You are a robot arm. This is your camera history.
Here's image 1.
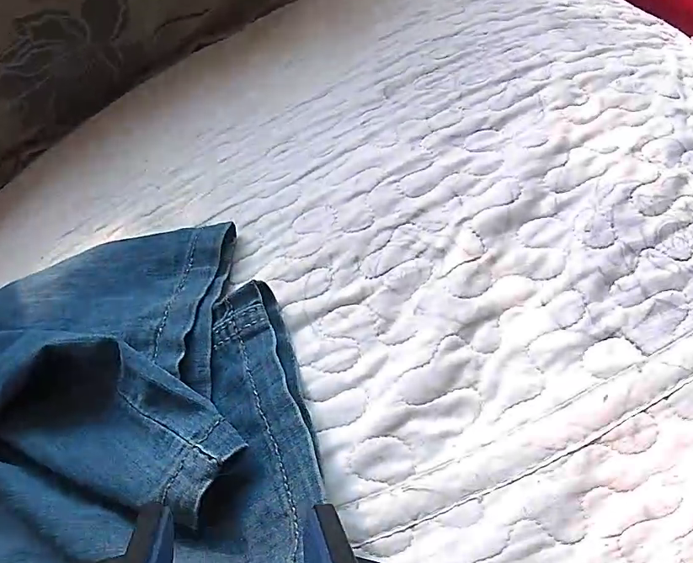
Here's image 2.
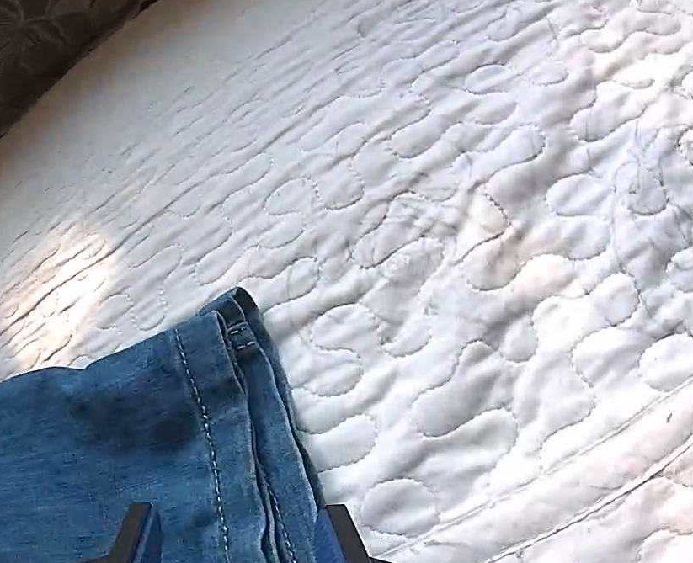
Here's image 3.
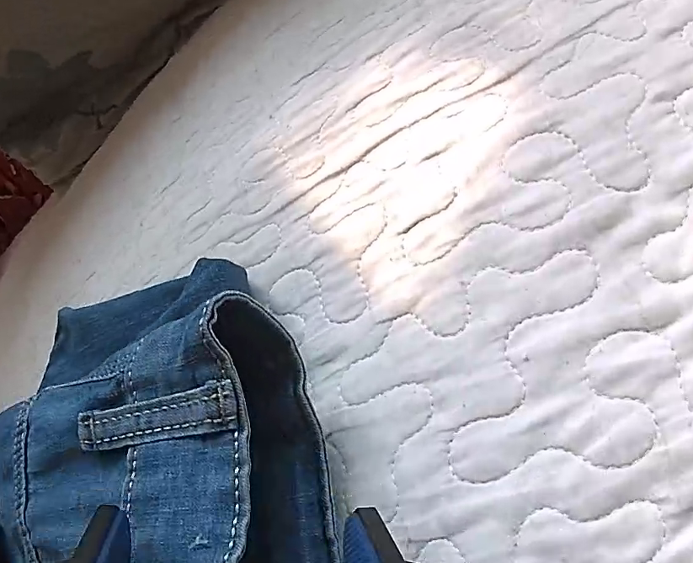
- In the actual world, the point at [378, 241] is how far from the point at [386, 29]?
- ~105 millimetres
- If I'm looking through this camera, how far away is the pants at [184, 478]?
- ~124 millimetres
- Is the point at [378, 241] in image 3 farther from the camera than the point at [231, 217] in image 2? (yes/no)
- no
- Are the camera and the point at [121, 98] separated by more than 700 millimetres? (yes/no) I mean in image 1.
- no
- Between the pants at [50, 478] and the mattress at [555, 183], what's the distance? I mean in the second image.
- ~218 millimetres
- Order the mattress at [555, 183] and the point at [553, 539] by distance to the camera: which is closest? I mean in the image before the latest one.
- the point at [553, 539]
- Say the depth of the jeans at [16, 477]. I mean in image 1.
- ~199 millimetres
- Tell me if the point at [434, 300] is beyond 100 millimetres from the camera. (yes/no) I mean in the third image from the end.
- yes
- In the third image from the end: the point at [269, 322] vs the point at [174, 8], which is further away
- the point at [174, 8]
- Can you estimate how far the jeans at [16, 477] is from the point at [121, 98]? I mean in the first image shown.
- ~387 millimetres
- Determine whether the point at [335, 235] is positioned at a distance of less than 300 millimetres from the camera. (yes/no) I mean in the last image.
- yes
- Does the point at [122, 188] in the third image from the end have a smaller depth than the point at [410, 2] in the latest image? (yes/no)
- no
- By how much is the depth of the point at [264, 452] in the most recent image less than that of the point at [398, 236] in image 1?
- 97 millimetres
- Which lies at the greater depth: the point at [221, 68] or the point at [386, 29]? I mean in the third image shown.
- the point at [221, 68]
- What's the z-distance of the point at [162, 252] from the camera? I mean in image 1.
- ~259 millimetres
